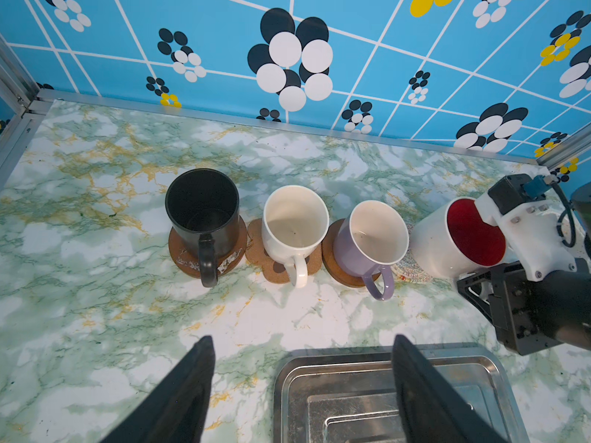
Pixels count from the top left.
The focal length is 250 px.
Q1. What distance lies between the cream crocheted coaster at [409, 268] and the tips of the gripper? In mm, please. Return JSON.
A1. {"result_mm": 382}

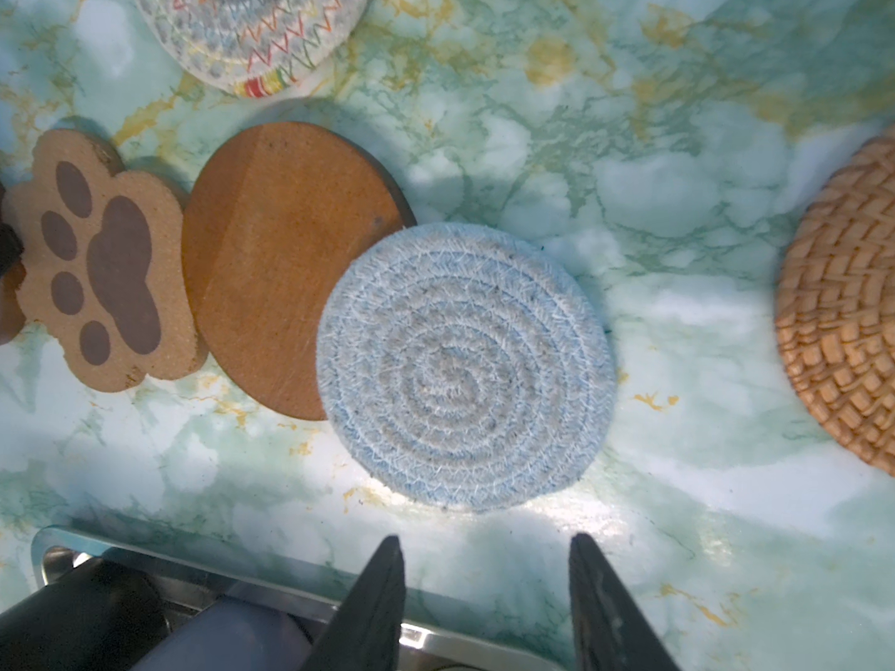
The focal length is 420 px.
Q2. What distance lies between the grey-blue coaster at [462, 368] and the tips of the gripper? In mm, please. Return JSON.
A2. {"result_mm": 64}

